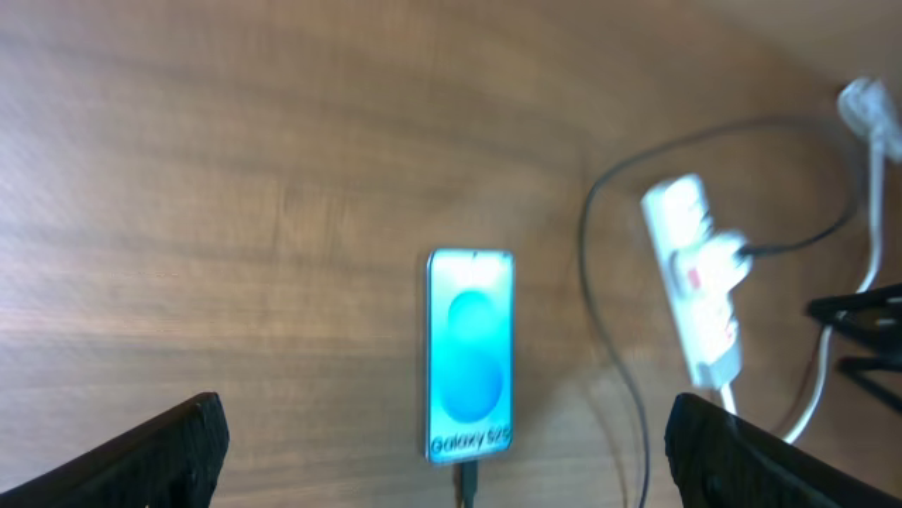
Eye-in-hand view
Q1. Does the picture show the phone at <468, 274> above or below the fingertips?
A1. Above

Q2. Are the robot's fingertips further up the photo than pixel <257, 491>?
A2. Yes

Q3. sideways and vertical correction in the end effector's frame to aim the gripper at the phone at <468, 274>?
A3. 1.2 centimeters right, 8.6 centimeters down

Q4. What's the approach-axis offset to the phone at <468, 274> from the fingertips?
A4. 22.1 centimeters

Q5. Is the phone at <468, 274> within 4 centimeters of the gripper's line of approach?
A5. No

